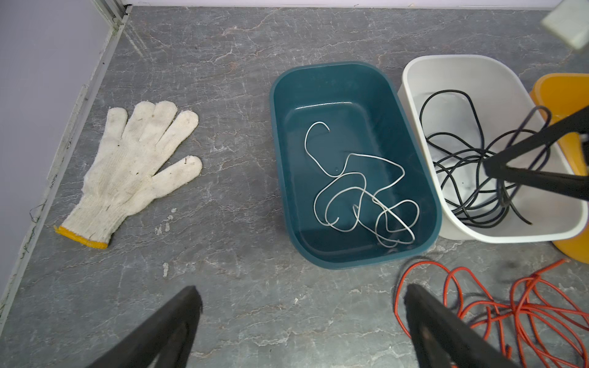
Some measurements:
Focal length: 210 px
Find the white knit glove in the image. Is the white bin at (475, 74) to the right or left of it? right
the move from the white bin at (475, 74) to the teal bin at (344, 95) in camera left/right, up/down, forward/back? Answer in centimeters. Positive means right and up and forward. -19.3, -2.4, 1.4
with the teal bin at (344, 95) as reference, is the white knit glove up or down in the image down
